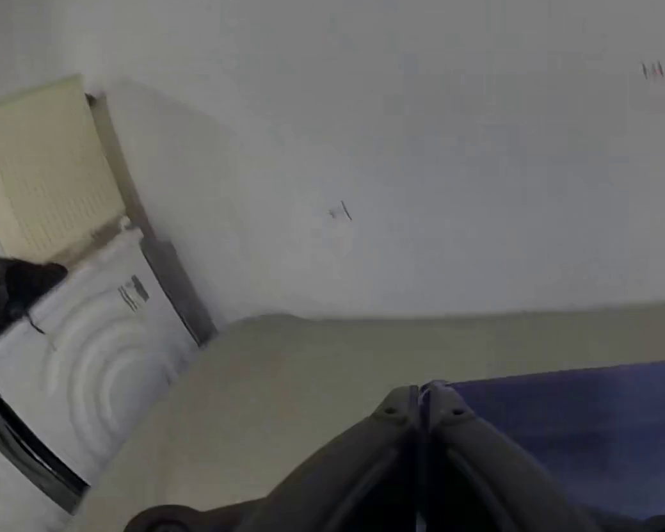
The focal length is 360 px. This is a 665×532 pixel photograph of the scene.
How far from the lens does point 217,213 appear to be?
951 mm

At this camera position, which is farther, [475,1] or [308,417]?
[308,417]

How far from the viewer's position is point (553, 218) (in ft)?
1.888

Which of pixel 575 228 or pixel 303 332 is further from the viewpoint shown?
pixel 303 332

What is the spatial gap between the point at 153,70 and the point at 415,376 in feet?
3.146

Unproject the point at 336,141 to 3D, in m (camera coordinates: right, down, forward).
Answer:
(0.002, -0.245, 0.695)

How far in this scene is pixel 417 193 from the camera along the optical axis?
26.60 inches

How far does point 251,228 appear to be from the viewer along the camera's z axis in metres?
0.921

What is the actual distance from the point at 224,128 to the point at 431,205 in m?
0.508

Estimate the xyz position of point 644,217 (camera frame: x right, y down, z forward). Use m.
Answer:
(0.561, -0.082, 0.487)

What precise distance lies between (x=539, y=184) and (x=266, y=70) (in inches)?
23.09

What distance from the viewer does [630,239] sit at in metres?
0.520

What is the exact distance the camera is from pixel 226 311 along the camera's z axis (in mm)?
1165

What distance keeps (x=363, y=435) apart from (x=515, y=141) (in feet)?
1.979

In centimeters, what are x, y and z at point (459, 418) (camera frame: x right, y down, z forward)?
(3.2, 4.1, 8.7)

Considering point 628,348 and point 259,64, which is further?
point 259,64

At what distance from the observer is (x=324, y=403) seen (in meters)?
0.650

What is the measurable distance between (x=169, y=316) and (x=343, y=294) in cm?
53.8

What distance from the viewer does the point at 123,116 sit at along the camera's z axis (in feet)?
3.088

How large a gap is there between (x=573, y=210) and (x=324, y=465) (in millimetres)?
661

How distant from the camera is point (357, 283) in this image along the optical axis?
33.80 inches

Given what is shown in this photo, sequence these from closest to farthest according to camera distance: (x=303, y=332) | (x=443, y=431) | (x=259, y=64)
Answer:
(x=443, y=431) < (x=259, y=64) < (x=303, y=332)

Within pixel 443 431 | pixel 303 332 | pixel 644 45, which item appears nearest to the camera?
pixel 443 431
